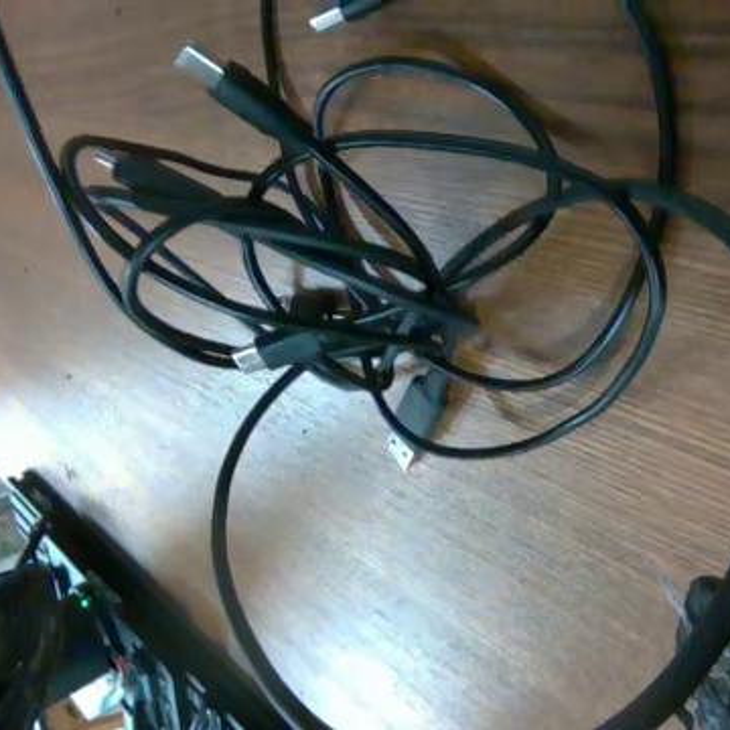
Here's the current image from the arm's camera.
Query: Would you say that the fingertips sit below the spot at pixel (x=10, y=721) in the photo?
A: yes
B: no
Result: B
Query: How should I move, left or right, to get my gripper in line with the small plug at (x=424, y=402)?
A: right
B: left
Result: A
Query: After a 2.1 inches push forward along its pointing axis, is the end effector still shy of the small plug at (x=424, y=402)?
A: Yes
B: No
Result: A
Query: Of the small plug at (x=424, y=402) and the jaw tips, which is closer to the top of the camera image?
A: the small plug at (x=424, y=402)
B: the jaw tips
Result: A
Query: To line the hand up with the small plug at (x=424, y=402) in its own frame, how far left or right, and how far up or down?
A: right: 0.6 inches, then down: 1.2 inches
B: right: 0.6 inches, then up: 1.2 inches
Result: A
